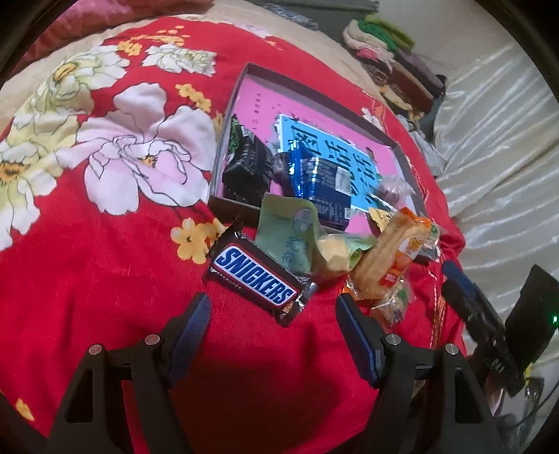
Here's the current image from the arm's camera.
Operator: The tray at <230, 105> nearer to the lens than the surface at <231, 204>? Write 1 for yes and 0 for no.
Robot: 0
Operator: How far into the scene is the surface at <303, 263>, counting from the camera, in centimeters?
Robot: 15.3 cm
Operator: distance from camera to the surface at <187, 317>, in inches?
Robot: 3.3 in
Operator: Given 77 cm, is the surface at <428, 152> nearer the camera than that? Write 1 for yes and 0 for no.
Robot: 0
